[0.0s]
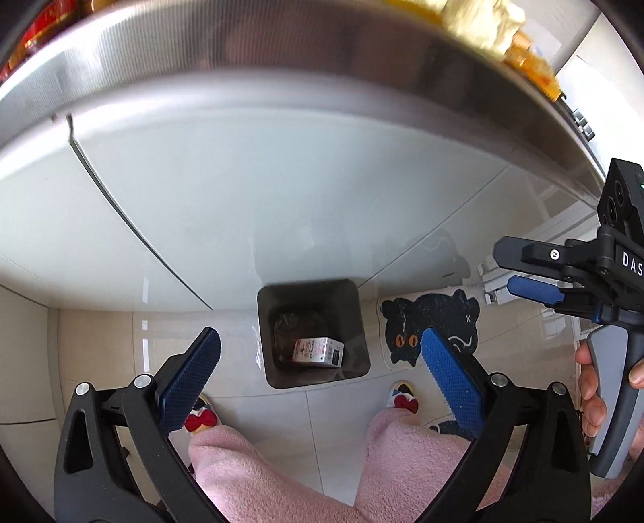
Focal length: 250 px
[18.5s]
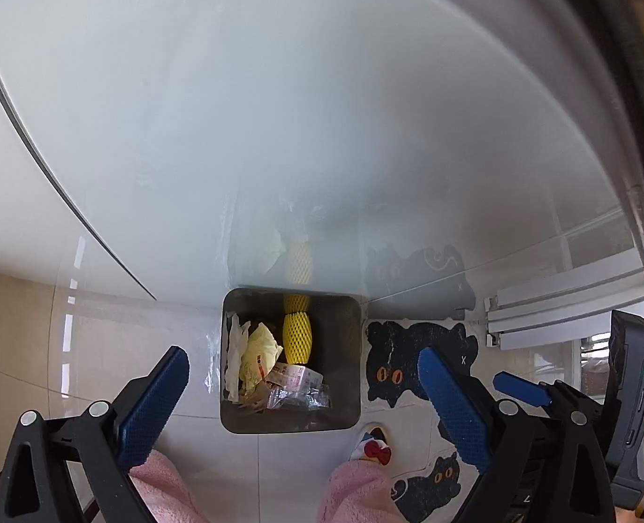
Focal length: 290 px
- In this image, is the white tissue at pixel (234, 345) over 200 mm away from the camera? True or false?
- true
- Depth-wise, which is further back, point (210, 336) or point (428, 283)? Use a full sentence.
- Comparing point (428, 283) and point (210, 336), the more distant object is point (210, 336).
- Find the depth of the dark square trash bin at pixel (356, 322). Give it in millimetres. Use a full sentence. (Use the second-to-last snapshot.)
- The depth of the dark square trash bin at pixel (356, 322) is 482 mm.
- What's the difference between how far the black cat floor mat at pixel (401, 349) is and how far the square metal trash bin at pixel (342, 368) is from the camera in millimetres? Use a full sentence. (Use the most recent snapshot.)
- From the camera, the black cat floor mat at pixel (401, 349) is more distant than the square metal trash bin at pixel (342, 368) by 430 mm.
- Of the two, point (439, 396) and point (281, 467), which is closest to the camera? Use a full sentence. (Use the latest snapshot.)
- Of point (281, 467) and point (439, 396), the one nearer the lens is point (439, 396).
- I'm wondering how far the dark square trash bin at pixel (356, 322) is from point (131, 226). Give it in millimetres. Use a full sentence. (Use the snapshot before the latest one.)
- The estimated distance from the dark square trash bin at pixel (356, 322) to point (131, 226) is 421 mm.
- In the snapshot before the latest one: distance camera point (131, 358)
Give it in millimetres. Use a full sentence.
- The z-distance from the camera to point (131, 358) is 613 mm.
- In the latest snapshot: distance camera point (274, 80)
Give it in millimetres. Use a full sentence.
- Seen from the camera, point (274, 80) lies at a depth of 83 mm.
